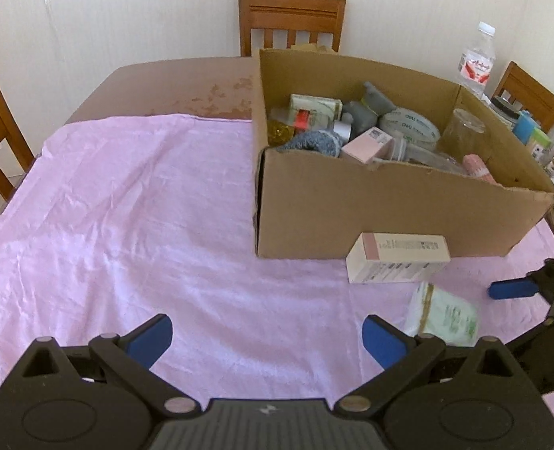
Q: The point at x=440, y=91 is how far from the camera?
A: 33.4 centimetres.
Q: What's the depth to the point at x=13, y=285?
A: 18.8 centimetres.
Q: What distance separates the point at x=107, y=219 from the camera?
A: 24.4 centimetres.
